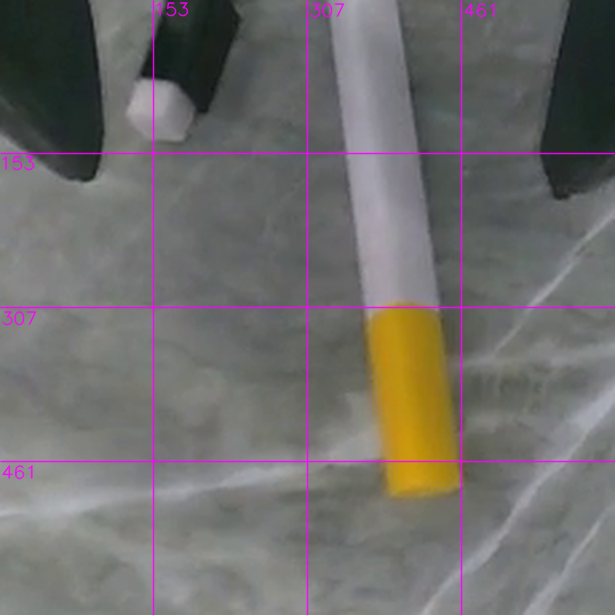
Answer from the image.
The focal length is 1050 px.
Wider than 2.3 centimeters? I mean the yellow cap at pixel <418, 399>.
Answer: No.
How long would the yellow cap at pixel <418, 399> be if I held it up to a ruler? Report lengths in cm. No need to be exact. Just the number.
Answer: 3
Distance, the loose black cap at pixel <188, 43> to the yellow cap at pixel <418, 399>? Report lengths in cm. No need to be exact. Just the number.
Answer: 8
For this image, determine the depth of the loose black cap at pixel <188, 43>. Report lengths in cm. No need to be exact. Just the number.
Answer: 20
